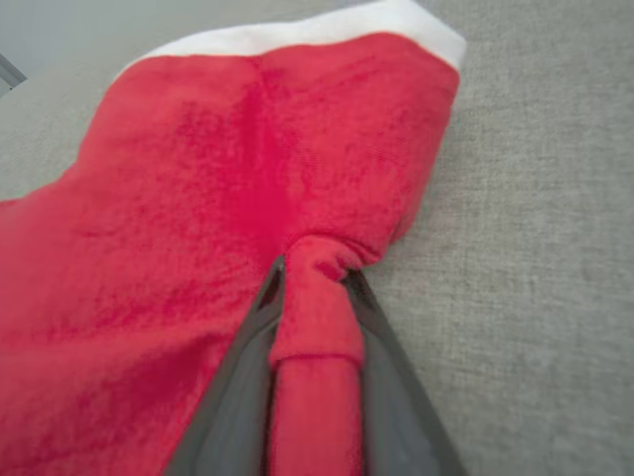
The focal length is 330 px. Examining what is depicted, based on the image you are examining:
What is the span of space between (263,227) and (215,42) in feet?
0.227

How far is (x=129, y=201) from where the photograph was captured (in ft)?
0.310

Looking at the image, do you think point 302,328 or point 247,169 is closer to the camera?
point 302,328

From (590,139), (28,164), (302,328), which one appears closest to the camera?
(302,328)

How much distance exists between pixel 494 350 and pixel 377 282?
0.033 m

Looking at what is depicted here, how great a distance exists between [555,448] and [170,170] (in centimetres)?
11.9

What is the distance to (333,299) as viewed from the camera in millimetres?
75

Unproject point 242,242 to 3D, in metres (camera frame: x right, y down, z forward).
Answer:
(-0.023, 0.002, 0.098)

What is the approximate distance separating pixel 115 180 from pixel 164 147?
0.018 metres

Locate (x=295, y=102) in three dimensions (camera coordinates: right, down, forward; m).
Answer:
(-0.006, -0.040, 0.096)

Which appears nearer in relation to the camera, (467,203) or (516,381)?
(516,381)

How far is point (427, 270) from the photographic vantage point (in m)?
0.094

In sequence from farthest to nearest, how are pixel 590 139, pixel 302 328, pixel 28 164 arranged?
pixel 28 164 > pixel 590 139 > pixel 302 328

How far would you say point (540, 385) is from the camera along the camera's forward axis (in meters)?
0.074

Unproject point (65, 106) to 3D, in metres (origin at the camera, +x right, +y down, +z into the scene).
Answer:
(-0.206, -0.108, 0.254)

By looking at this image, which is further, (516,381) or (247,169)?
(247,169)

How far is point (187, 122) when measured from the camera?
101 millimetres

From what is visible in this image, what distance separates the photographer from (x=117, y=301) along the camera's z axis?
3.43 inches

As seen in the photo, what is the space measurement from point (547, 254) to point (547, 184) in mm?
23

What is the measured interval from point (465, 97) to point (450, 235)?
2.32 inches

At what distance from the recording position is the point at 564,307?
0.262 ft

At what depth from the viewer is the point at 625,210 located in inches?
3.40

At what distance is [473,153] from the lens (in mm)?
109
